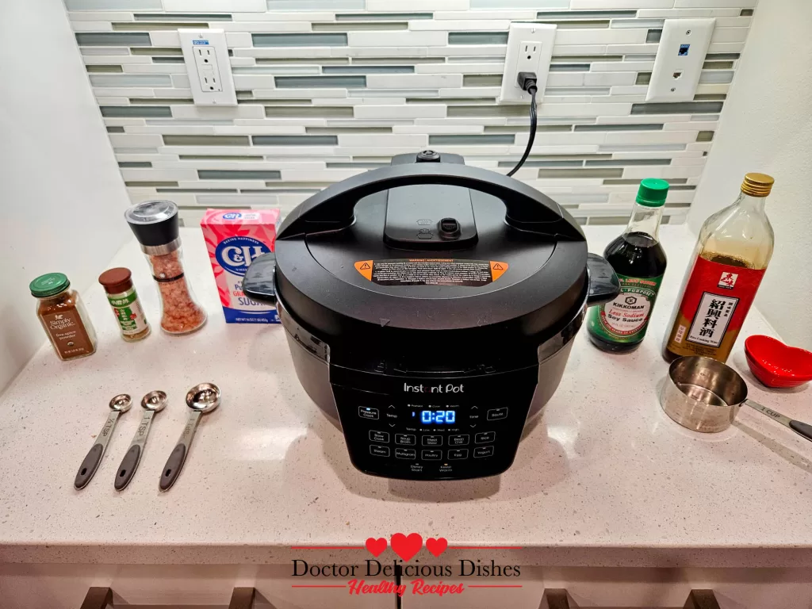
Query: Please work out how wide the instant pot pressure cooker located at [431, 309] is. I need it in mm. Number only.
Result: 313
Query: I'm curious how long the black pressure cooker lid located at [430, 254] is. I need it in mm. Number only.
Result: 344
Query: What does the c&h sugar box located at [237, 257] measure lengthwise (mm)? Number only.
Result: 150
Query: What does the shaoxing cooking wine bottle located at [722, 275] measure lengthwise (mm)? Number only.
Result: 229
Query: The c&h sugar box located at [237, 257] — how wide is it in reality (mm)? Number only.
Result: 83
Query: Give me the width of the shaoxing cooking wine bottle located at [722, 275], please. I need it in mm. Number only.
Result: 82
